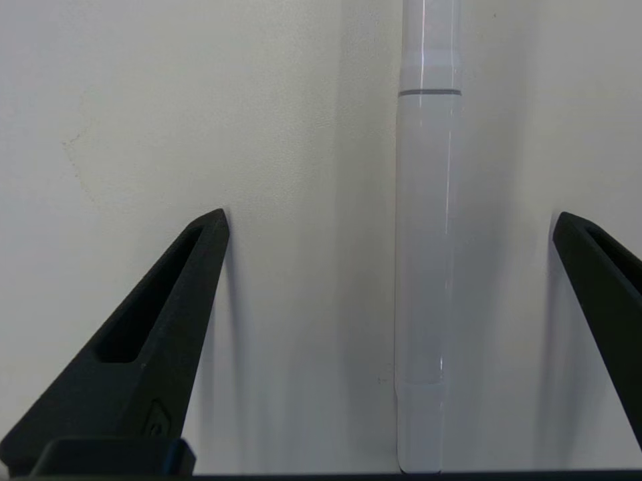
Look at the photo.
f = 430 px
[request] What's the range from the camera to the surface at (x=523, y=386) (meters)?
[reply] 0.137 m.
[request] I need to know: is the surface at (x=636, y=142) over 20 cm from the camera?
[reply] Nope.
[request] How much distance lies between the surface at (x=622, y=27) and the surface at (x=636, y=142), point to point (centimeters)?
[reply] 3.3 cm.
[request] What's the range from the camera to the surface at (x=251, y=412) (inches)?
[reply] 5.8 in.
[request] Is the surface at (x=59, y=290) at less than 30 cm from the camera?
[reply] Yep.
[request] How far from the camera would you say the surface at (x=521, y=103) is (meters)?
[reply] 0.120 m.
